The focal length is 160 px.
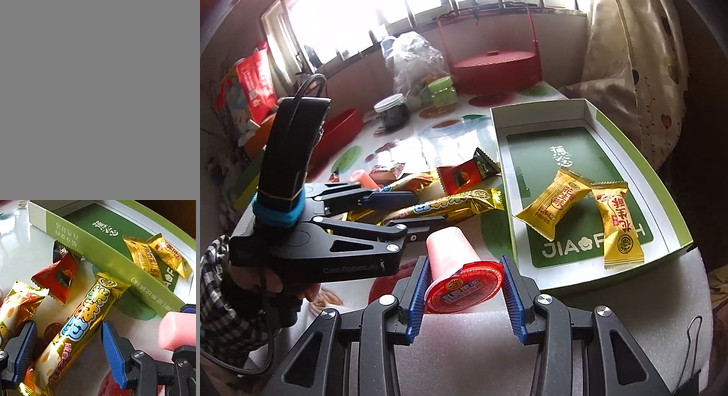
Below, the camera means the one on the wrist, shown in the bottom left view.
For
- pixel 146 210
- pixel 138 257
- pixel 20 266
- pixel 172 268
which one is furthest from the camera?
pixel 146 210

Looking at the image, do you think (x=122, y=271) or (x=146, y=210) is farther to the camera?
(x=146, y=210)

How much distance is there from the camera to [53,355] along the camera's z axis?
9.7cm

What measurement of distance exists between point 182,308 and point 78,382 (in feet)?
0.36

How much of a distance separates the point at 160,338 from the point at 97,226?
179mm

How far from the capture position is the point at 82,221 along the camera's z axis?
0.695 ft

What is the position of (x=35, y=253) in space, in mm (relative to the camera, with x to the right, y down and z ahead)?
(-71, -51, 165)

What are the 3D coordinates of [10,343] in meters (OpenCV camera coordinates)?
(-0.052, 0.029, 0.082)

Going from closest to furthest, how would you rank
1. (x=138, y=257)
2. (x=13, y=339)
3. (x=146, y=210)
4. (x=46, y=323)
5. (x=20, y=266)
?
(x=13, y=339) → (x=46, y=323) → (x=20, y=266) → (x=138, y=257) → (x=146, y=210)

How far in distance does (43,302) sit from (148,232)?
0.21 meters

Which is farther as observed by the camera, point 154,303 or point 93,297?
point 154,303

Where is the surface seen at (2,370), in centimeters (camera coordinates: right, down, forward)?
(-4.7, 4.0, 6.3)

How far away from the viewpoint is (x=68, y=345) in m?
0.10

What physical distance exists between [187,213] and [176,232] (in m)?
0.72

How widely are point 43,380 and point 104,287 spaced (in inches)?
3.53

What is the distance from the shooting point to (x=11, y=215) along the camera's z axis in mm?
195

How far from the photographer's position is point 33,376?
0.292 ft

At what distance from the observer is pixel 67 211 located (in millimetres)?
218

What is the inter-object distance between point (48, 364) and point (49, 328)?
0.130 ft

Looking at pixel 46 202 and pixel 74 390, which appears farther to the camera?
pixel 46 202

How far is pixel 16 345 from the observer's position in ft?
0.27

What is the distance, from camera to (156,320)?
0.16 metres

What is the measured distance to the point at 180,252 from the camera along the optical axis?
23.7 cm
